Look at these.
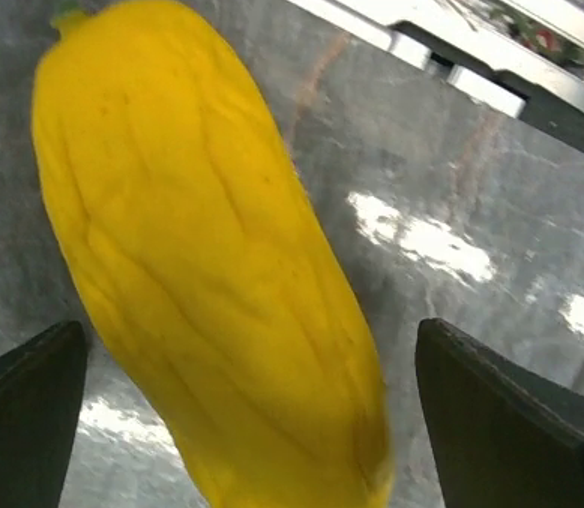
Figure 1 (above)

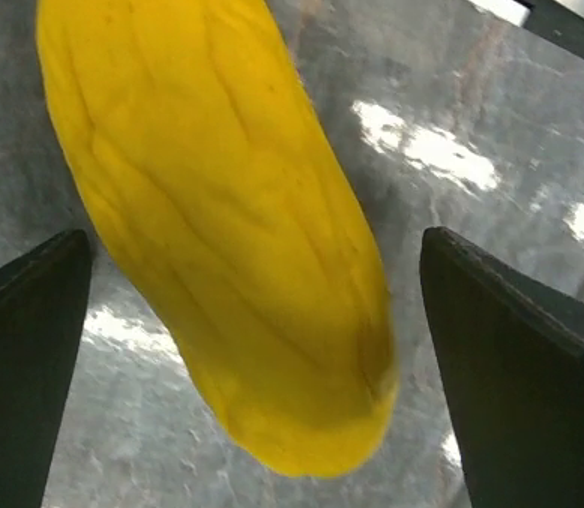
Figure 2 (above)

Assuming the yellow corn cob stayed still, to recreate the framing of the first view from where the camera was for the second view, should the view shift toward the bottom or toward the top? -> Toward the top.
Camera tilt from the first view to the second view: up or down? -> Down.
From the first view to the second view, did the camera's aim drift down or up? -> Down.
